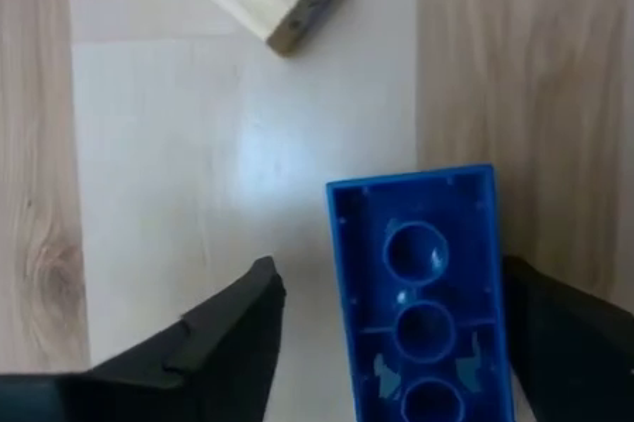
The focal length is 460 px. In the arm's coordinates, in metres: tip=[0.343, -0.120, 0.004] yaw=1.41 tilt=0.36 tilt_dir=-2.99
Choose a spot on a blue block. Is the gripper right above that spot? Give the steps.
Blue block: at (424, 316)
Spot straight below the gripper: (388, 284)
Error right in the picture ~ 0.007 m
Error up in the picture ~ -0.002 m
Picture right, in the arm's axes = (cos(yaw), sin(yaw)) = (cos(1.41), sin(1.41)) = (0.160, 0.987)
Picture up, in the arm's axes = (-sin(yaw), cos(yaw)) = (-0.987, 0.160)
Move = error right * picture right + error up * picture up = 0.007 * (0.160, 0.987) + (-0.002) * (-0.987, 0.160) = (0.003, 0.007) m
Goal = tip + move = (0.343, -0.120) + (0.003, 0.007) = (0.346, -0.113) m
Length of the move = sqrt(0.003**2 + 0.007**2) = 0.008 m
Lined up (within 0.02 m)? 0.008 < 0.02, so yes
